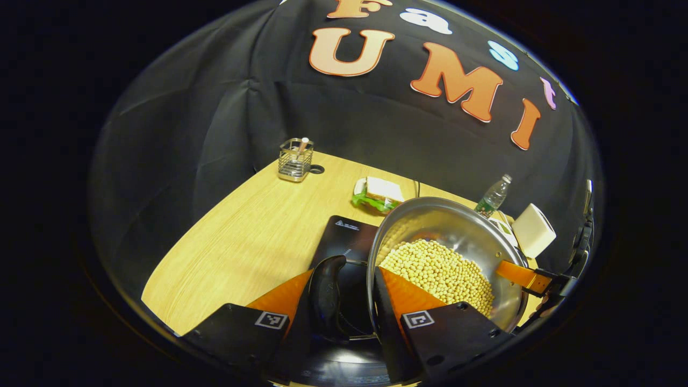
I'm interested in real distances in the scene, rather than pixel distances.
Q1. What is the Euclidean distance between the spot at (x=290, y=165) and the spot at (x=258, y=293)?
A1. 36 cm

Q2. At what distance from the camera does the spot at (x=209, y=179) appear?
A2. 52 cm

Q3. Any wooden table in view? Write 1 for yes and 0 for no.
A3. 1

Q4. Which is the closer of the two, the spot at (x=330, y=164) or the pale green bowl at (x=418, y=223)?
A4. not in the image

